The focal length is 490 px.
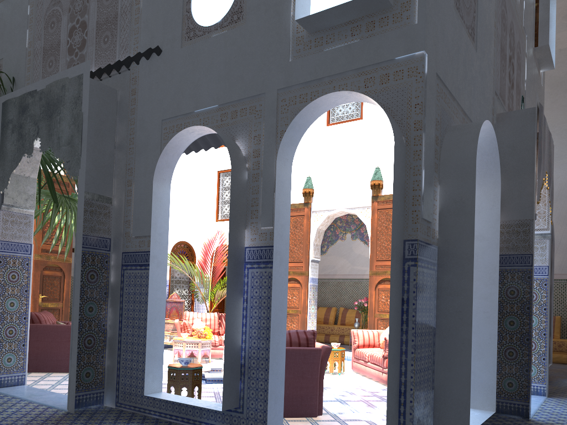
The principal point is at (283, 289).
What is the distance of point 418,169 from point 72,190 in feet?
19.3

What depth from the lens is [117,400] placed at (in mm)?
3425

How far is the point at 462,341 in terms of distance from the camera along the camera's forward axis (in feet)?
7.95

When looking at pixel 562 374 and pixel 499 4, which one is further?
pixel 562 374

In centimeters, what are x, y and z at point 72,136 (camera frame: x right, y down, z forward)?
(-147, -106, 338)

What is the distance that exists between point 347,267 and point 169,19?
7.33 m

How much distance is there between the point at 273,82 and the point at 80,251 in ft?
5.51

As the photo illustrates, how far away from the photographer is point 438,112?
2.49 metres

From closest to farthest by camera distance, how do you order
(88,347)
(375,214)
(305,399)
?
(88,347) < (305,399) < (375,214)

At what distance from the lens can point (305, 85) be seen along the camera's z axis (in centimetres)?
265

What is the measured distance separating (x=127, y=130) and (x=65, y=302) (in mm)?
4041

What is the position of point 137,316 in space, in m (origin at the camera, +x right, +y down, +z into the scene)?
(-1.01, 0.19, 3.34)

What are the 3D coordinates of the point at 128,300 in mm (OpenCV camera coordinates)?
(-1091, 82, 3407)

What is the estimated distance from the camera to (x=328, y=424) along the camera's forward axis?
3.57 m

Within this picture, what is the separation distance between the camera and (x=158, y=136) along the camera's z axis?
10.8ft

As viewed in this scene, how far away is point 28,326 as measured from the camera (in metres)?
4.14

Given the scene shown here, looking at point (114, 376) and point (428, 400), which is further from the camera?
point (114, 376)

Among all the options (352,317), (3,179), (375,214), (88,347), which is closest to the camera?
(88,347)

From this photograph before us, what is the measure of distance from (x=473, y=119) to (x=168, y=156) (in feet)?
6.41

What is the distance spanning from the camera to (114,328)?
350 centimetres

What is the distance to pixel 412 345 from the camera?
2.25m

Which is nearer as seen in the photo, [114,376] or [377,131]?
[114,376]

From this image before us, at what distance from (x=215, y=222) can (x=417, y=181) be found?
722 centimetres
